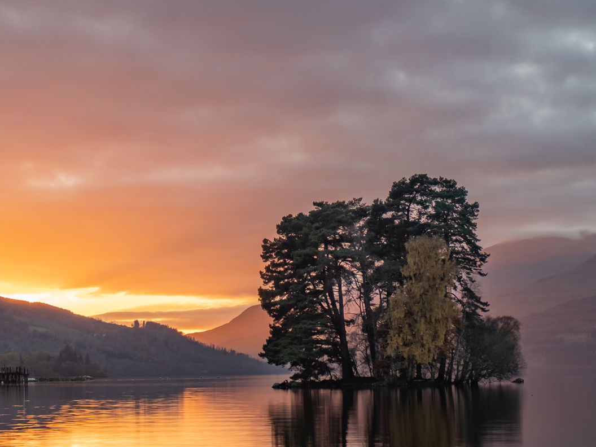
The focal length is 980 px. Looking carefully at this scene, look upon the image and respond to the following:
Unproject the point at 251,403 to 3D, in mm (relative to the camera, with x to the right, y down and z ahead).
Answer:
(-3553, 13732, 74310)

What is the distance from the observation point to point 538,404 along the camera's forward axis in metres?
66.3

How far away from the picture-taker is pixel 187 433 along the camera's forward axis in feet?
138

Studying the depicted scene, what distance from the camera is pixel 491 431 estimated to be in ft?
134

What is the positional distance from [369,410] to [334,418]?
27.8 feet

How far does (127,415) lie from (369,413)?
14.6 metres

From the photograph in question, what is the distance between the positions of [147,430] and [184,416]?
1102cm

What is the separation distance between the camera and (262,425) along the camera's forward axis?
154 feet

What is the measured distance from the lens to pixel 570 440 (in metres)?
36.5

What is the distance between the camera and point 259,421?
49.8 metres

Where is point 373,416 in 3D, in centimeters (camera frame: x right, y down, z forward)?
(405, 1043, 5260)

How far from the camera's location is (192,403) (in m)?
73.9

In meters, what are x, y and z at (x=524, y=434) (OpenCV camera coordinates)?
(9.04, 8.46, 39.09)

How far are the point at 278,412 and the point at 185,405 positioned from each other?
13493 mm

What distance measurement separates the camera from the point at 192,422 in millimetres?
50178

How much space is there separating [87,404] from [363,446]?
46.1 meters

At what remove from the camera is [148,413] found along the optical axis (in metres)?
59.4
